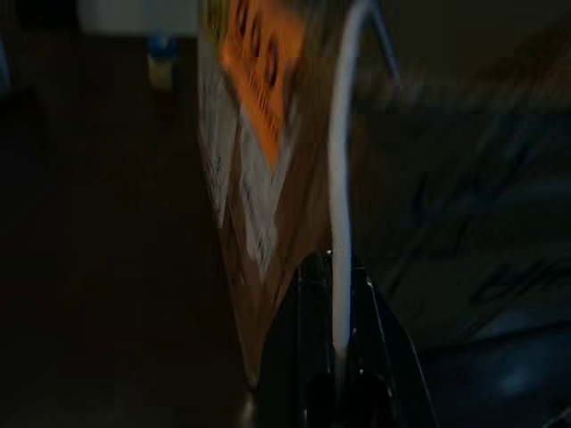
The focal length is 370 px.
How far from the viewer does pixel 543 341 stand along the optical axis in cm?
25.8

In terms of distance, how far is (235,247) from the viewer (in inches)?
8.38

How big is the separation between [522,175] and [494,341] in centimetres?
18.6

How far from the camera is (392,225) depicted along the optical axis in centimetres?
10.5

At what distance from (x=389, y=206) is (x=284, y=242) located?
4.1 cm

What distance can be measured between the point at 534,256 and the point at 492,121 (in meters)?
0.09

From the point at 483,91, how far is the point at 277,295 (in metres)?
0.10

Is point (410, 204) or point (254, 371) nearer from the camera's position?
point (410, 204)

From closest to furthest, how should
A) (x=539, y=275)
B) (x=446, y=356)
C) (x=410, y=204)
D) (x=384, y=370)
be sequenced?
(x=384, y=370) → (x=410, y=204) → (x=539, y=275) → (x=446, y=356)

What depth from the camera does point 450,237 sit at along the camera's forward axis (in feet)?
0.40

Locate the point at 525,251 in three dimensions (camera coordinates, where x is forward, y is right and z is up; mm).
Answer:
(144, 94, -16)

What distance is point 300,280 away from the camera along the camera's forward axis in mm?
85

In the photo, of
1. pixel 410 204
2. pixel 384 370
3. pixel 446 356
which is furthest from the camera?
pixel 446 356

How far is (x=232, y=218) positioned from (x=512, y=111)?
0.529 ft

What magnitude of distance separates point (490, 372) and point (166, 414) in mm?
201

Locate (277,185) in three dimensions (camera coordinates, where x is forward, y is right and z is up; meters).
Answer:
(0.129, -0.005, 0.009)

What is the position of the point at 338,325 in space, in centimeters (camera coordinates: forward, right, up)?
(7.3, 1.0, -2.3)

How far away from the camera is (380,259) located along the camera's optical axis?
11.9 centimetres

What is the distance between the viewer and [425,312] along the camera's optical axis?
167mm

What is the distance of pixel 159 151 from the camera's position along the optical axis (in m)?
0.35

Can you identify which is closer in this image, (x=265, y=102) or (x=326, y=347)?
(x=326, y=347)

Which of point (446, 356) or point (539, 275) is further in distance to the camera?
point (446, 356)

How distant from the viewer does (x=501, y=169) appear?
0.10 m
